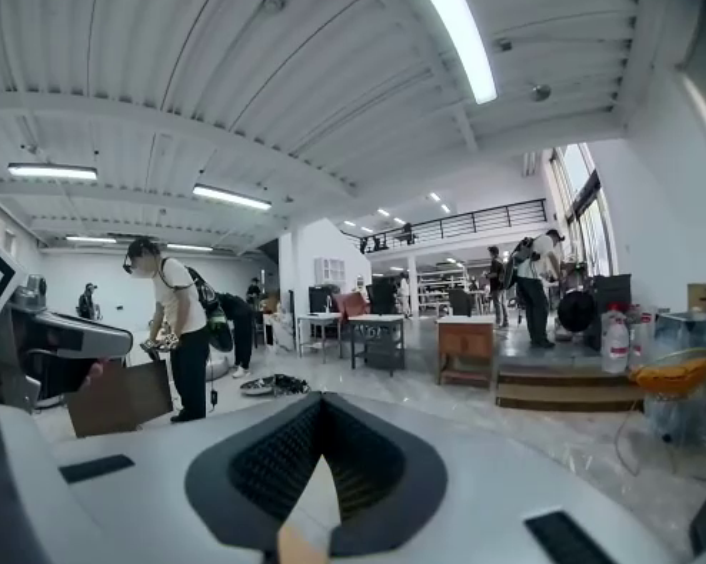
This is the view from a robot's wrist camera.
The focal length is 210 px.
Operator: From where this photo was taken, how far away is the point at column 175, row 212 in feet? Roughly is fine. Answer in JSON.
Robot: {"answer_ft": 11}
Operator: From where this photo was taken, how far away is the point at column 217, row 169 in feet? Roughly is fine. Answer in JSON.
Robot: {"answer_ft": 8}
Operator: From where this photo was taken, how far away is the point at column 176, row 139 in feet? Roughly is fine. Answer in JSON.
Robot: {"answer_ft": 5}
Operator: From where this photo was taken, how far away is the point at column 252, row 223 in feet? Roughly is fine. Answer in JSON.
Robot: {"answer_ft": 14}
Operator: From where this photo was taken, how far away is the point at column 239, row 374 in feet? Roughly is fine. Answer in JSON.
Robot: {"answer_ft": 9}
Operator: From where this photo was taken, how far away is the point at column 275, row 366 in feet? Roughly is fine. Answer in JSON.
Robot: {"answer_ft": 10}
